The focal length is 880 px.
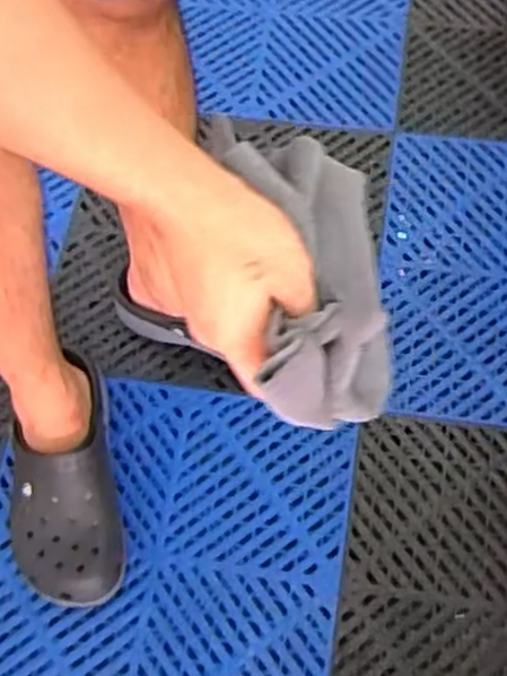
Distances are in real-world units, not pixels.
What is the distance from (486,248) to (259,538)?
1.508 feet

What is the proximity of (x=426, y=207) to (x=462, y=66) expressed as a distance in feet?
0.804

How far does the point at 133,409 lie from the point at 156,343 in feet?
0.297

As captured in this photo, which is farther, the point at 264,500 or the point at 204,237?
the point at 264,500

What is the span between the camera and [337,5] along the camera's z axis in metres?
1.278

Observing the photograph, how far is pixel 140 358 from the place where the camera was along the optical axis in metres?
1.051

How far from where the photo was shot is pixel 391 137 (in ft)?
3.822

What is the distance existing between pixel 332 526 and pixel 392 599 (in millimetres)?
98

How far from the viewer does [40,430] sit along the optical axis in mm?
895

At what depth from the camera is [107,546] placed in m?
0.893

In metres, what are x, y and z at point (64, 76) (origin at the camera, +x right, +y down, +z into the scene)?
(-0.084, -0.117, 0.398)

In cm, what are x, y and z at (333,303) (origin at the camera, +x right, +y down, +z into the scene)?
(4.5, -1.9, 49.3)

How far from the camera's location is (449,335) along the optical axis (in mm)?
1035

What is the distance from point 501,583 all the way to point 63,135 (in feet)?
2.289

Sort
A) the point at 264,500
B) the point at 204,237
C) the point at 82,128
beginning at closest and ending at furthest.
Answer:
the point at 82,128 → the point at 204,237 → the point at 264,500

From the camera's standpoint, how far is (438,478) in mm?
964

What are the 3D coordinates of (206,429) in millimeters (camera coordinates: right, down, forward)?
(-54, 104, 1003)

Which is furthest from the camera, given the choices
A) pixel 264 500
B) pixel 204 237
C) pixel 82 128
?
pixel 264 500

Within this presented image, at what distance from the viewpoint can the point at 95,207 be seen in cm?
114.2

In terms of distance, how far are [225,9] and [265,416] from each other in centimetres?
61.6

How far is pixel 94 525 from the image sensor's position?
2.927 feet

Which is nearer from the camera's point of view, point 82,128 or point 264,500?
point 82,128
